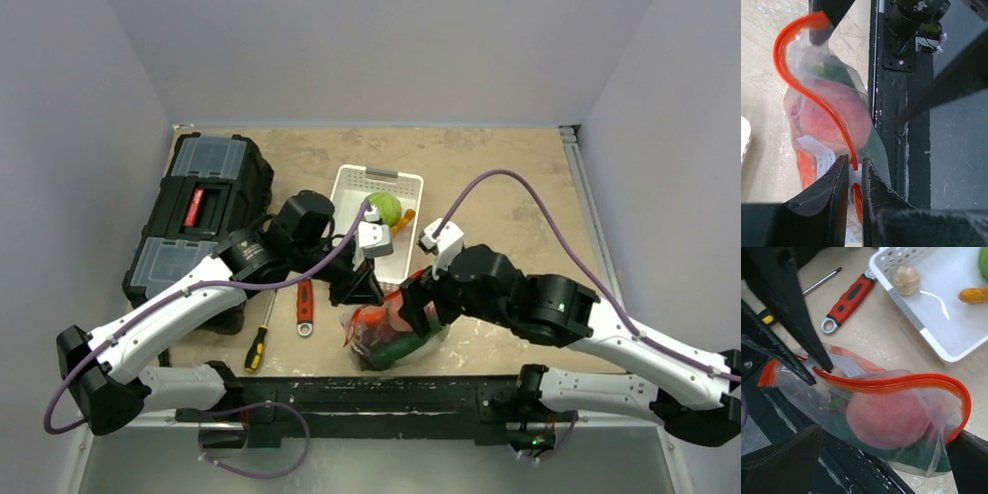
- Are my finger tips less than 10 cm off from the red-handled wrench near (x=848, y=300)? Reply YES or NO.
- NO
